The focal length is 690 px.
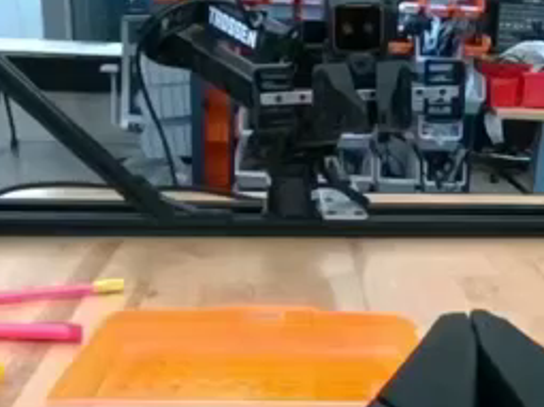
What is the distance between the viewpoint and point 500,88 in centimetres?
232.8

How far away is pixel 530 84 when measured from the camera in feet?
7.702

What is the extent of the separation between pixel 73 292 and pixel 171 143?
7.554 feet

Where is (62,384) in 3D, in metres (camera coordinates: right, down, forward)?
(-0.128, 0.115, 0.461)

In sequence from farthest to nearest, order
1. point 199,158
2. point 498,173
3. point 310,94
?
point 498,173 > point 199,158 > point 310,94

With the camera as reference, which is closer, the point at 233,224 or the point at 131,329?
the point at 131,329

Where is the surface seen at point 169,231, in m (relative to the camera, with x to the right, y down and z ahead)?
(-0.104, 0.030, 0.761)

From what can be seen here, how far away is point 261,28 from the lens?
72.7 cm

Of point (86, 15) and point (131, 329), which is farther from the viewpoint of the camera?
point (86, 15)

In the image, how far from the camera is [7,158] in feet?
12.359

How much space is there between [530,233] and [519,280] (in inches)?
5.26

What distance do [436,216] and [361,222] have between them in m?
0.091

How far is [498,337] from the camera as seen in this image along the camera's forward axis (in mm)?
89

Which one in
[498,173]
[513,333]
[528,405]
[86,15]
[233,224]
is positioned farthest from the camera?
[86,15]

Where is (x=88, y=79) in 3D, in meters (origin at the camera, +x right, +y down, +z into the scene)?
(-1.020, -0.706, 4.216)

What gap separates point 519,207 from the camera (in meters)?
0.791

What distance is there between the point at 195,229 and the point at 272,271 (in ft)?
0.443

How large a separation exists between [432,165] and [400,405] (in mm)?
2352

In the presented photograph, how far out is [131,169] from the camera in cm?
77.2

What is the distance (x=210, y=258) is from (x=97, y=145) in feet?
0.576

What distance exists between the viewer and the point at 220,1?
0.798m

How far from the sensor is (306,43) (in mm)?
671

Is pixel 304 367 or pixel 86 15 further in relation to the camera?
pixel 86 15
